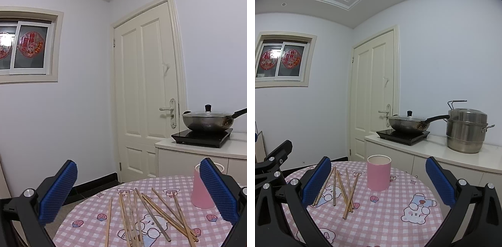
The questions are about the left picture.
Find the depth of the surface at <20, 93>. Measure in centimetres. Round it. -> The surface at <20, 93> sits about 123 cm away.
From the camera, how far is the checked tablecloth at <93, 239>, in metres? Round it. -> Estimated at 0.26 m.
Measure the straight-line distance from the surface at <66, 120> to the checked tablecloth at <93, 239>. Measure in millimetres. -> Approximately 1427 mm.
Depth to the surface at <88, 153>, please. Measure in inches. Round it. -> It's 68 in away.
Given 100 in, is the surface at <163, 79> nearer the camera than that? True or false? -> True.
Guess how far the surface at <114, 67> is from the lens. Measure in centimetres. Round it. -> Somewhere near 178 cm.
